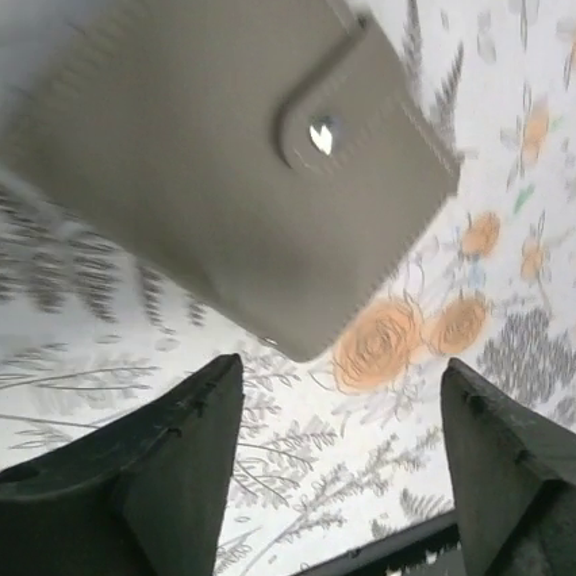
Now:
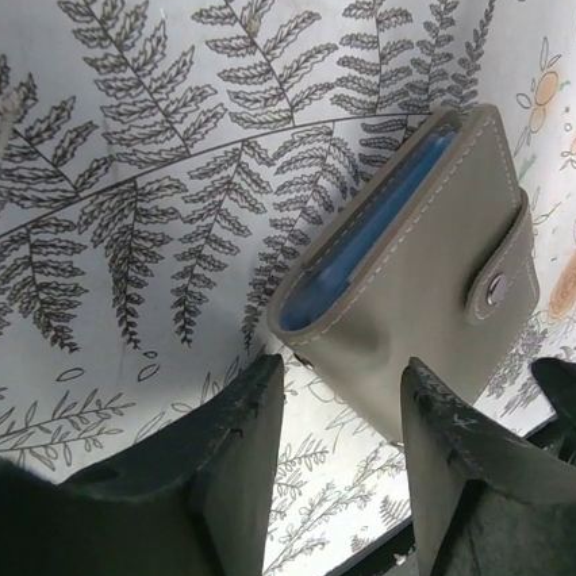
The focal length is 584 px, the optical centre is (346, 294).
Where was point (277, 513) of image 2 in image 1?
[290, 482]
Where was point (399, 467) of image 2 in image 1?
[420, 463]
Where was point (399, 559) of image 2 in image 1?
[430, 556]
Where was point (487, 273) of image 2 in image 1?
moved
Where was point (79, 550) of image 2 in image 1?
on the gripper
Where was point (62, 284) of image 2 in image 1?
[101, 277]
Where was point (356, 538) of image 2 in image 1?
[376, 524]
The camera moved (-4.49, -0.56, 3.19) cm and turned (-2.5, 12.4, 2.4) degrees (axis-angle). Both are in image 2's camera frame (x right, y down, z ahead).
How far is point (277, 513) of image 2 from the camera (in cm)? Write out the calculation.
Same point in image 1: (290, 482)
Lens distortion: small
With the camera's turn undone = (290, 482) rotated by (2.5, -12.4, -2.4) degrees = (167, 467)
Disparity in x = 167 - 277 = -110 px
Pixels from centre = 167 - 346 = -179 px
Depth = (focal length * move right - pixels from centre * move ahead) / disparity = (584 * (-4.49) - (-179) * 3.19) / (-110) = (-2622.16 - (-571.01)) / (-110) = -2051.15 / (-110) = 18.6 cm
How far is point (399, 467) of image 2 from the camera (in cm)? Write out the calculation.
Same point in image 1: (420, 463)
Lens distortion: small
With the camera's turn undone = (420, 463) rotated by (2.5, -12.4, -2.4) degrees = (299, 434)
Disparity in x = 299 - 399 = -100 px
Pixels from centre = 299 - 346 = -47 px
Depth = (focal length * move right - pixels from centre * move ahead) / disparity = (584 * (-4.49) - (-47) * 3.19) / (-100) = (-2622.16 - (-149.93)) / (-100) = -2472.23 / (-100) = 24.7 cm
